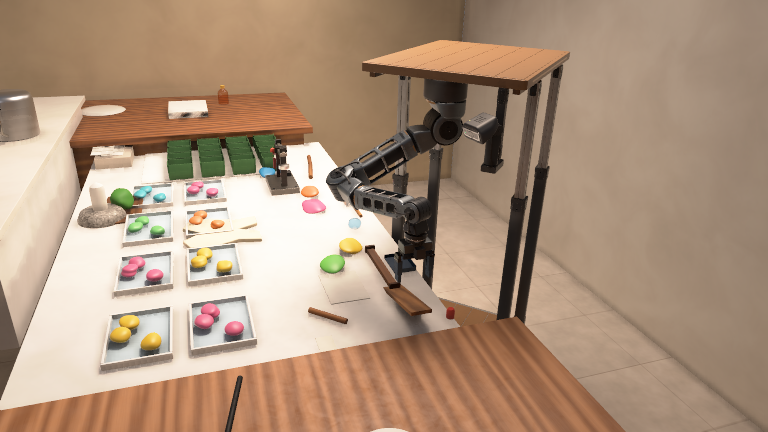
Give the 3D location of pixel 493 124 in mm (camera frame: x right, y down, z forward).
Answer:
(333, -278, 1726)

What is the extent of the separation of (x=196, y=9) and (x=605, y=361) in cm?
347.1

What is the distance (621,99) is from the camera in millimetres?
3053

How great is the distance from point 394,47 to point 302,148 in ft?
5.061

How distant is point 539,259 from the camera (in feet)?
12.571

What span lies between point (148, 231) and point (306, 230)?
655mm

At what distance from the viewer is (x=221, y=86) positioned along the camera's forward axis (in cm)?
391.4

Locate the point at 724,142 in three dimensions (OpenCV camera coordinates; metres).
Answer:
(1.493, -0.322, 2.487)

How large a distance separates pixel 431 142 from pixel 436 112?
0.104 metres

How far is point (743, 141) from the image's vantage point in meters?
2.400

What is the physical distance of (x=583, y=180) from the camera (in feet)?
11.244

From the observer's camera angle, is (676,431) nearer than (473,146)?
Yes

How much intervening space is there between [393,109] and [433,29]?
2.355ft

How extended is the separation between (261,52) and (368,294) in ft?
9.358

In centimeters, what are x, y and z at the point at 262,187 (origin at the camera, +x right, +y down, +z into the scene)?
(-61.8, -14.5, 288.6)

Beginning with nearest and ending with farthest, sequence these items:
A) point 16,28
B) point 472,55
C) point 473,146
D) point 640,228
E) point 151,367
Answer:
point 151,367 → point 472,55 → point 640,228 → point 16,28 → point 473,146

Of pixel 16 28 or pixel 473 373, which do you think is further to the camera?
pixel 16 28

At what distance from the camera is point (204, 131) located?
3.348 m

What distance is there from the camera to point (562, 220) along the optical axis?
12.043 feet

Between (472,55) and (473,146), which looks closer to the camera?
(472,55)

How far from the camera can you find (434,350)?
1699 mm

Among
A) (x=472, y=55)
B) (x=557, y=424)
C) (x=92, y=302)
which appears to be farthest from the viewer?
(x=472, y=55)

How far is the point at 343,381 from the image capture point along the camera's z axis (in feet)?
5.128
